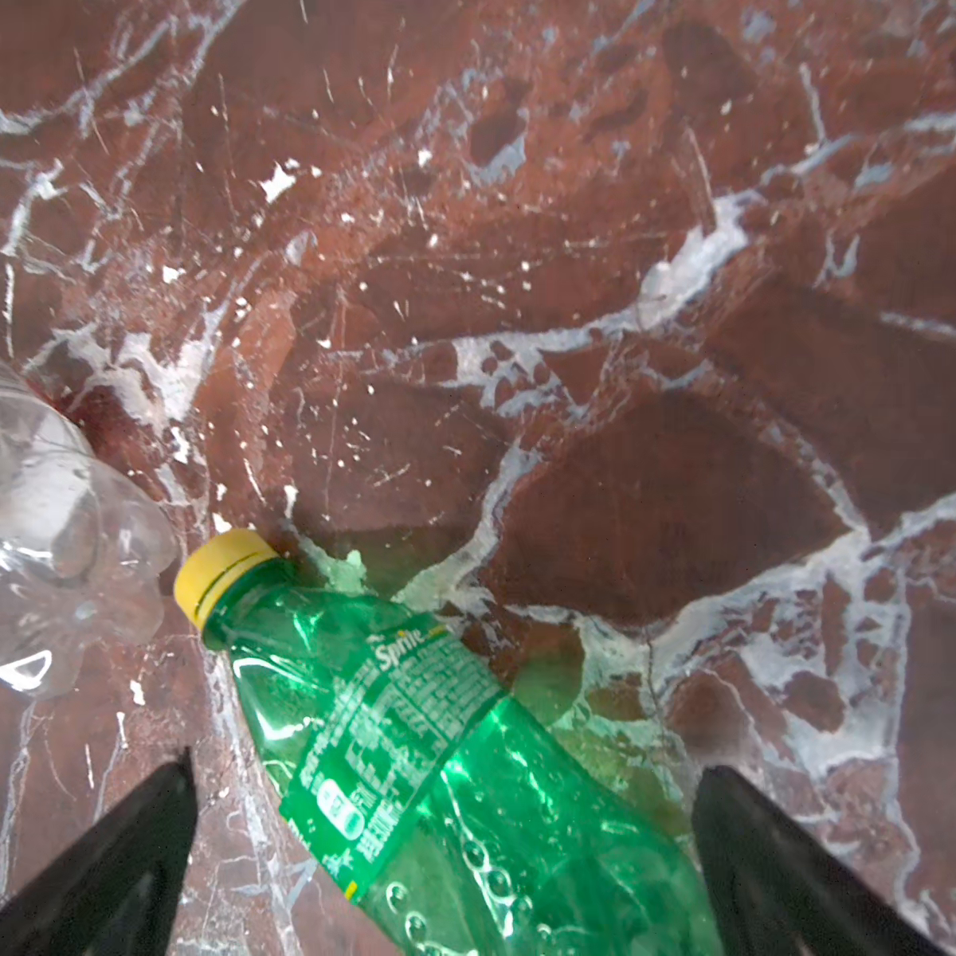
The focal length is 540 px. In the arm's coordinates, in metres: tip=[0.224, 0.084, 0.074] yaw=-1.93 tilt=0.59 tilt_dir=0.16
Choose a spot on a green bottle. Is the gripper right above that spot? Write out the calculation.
Green bottle: at (460, 828)
Where the gripper would land: (468, 729)
Error right in the image ≈ -0.002 m
Error up in the image ≈ -0.020 m
Image right, in the arm's axes = (cos(yaw), sin(yaw)) = (cos(-1.93), sin(-1.93)) = (-0.352, -0.936)
Image up, in the arm's axes = (-sin(yaw), cos(yaw)) = (0.936, -0.352)
Move = error right × image right + error up × image up = -0.002 × (-0.352, -0.936) + (-0.020) × (0.936, -0.352) = (-0.018, 0.009) m
Target = tip + move = (0.224, 0.084) + (-0.018, 0.009) = (0.206, 0.093) m
Distance to move = √((-0.018)² + 0.009²) = 0.02012 m
Lined up (within 0.02 m)? 0.02012 ≥ 0.02, so no
